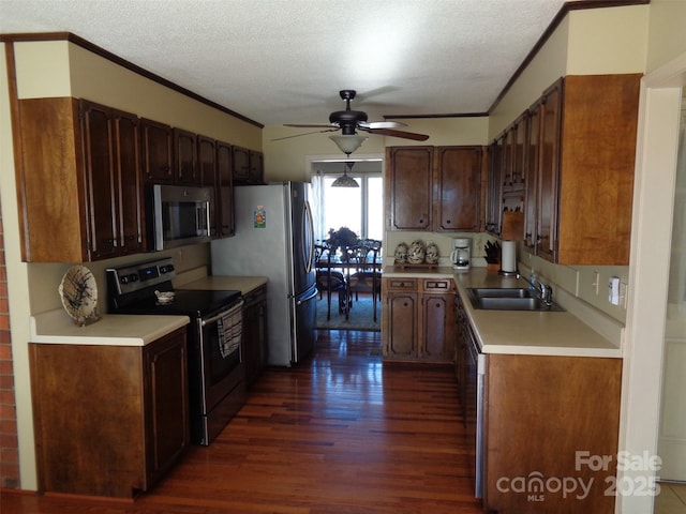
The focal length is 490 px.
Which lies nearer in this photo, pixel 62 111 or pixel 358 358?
pixel 62 111

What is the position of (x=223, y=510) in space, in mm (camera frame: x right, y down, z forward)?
(-616, 1306, 2529)

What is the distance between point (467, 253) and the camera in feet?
15.9

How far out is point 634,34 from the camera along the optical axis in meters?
2.09

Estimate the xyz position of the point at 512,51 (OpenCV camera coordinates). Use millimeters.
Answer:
(966, -1167, 2793)

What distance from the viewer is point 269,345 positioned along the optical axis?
4.64 m

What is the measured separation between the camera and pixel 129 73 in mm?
2996

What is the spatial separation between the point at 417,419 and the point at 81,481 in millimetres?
2139

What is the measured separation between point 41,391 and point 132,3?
1.98 meters

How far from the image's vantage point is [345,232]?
24.2 ft

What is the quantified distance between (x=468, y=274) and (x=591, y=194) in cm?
234

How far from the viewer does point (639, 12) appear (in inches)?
81.8

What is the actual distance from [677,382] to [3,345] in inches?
144

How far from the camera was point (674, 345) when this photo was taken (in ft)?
8.86

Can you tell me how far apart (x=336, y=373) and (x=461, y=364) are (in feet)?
4.34

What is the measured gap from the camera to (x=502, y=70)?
3.19 m

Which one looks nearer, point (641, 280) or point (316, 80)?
point (641, 280)

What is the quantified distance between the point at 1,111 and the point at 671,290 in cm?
362

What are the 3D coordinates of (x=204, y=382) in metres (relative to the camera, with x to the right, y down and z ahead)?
(-0.89, 0.80, 3.13)

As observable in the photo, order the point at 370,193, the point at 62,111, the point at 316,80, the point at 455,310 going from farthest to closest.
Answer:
the point at 370,193 > the point at 455,310 > the point at 316,80 > the point at 62,111

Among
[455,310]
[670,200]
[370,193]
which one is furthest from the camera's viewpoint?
[370,193]

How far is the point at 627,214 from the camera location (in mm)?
2143

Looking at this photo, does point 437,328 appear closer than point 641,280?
No
